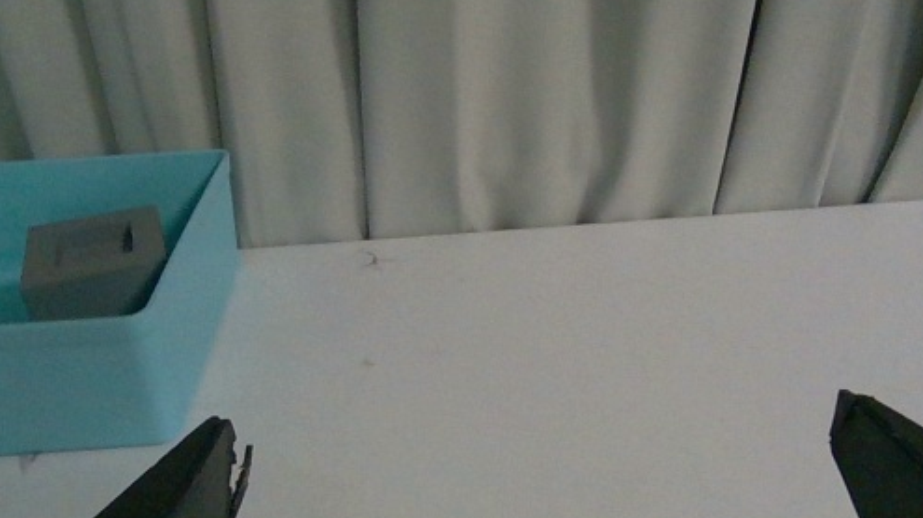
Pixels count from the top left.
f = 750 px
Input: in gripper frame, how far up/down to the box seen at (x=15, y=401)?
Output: down: 21.6 centimeters
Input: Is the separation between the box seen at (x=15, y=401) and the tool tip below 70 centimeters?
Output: yes
